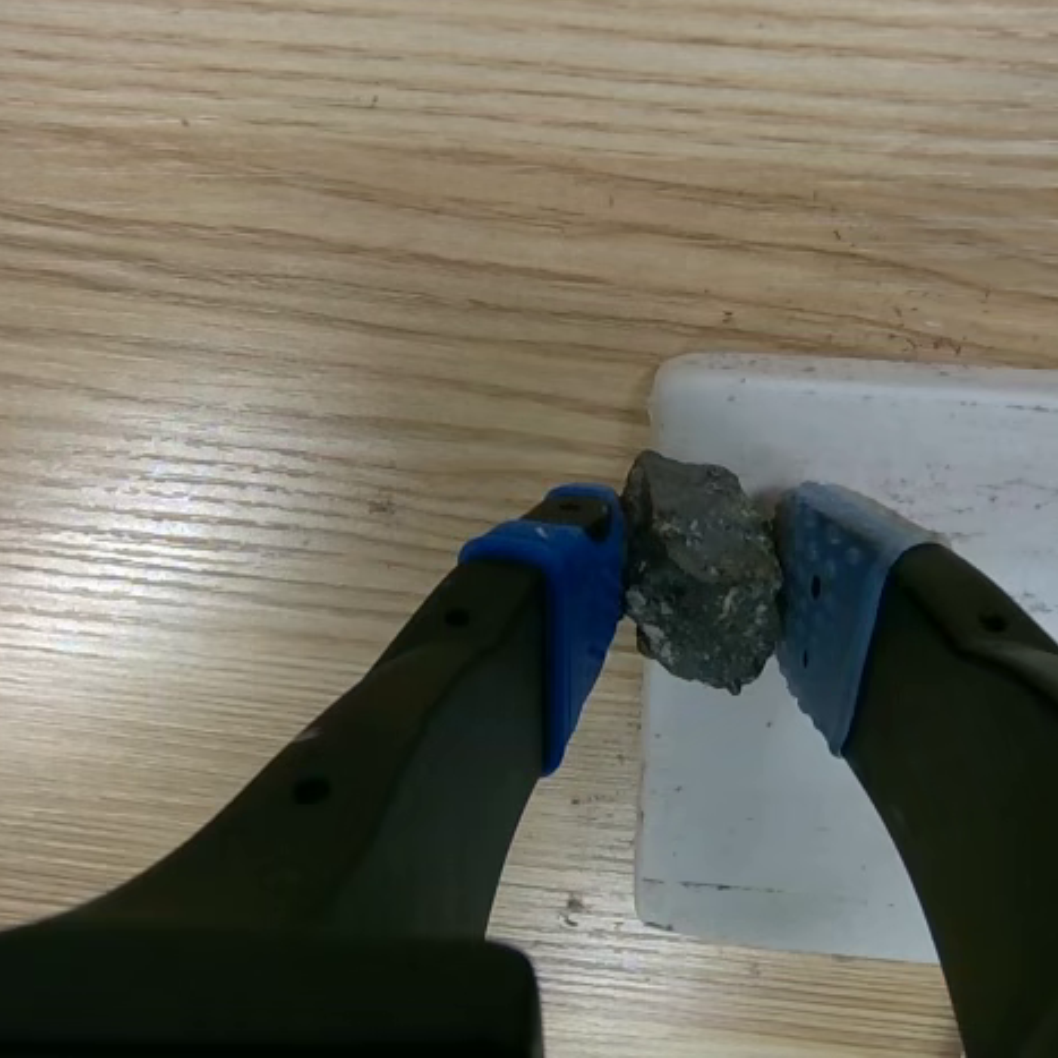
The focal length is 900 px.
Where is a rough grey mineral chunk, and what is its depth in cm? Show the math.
Position in the image: (701, 569)
Edge pixels: (625, 573), (779, 570)
Span in pixels = √((779 - 625)² + (573 - 570)²) = 154 px
Physical span ≈ 2.3 cm
Distance from the camera = focal length × physical span / span in pixels = 900 × 2.3 / 154 = 13.4 cm
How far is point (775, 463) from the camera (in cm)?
11.9
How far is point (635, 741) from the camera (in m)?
0.154
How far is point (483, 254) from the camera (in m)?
0.122
